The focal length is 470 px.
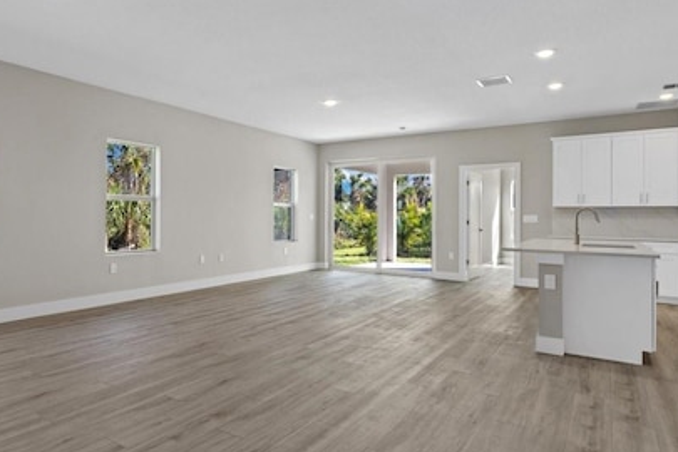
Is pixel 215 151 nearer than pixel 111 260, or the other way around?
pixel 111 260

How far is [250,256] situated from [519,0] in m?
5.92

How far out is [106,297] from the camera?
576 centimetres

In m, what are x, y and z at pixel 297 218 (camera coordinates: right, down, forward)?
(-0.92, -0.16, 9.77)

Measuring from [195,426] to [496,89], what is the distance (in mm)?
5424

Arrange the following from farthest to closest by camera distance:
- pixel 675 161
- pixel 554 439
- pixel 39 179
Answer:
1. pixel 675 161
2. pixel 39 179
3. pixel 554 439

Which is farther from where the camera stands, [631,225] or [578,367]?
[631,225]

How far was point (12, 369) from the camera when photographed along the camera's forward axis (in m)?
3.21

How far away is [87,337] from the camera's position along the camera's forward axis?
4176 mm

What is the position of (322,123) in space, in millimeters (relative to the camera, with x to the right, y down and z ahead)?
(-337, -1760, 8141)

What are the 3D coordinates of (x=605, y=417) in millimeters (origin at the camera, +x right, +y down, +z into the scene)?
(1496, 1102, 2966)

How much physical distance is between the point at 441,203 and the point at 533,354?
520 centimetres

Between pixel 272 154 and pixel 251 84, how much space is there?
323 centimetres

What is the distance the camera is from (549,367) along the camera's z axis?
3888 millimetres

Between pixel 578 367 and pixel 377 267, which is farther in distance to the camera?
pixel 377 267

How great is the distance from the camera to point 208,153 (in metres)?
7.44

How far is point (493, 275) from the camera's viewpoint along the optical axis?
10.00 m

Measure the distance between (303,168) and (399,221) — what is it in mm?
2747

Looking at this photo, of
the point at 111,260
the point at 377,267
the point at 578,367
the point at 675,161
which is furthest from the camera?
the point at 377,267

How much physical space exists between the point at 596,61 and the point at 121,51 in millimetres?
4801

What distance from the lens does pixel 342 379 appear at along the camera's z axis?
3364mm

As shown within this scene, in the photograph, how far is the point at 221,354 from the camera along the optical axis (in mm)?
3854

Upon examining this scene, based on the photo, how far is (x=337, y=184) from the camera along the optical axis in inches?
412
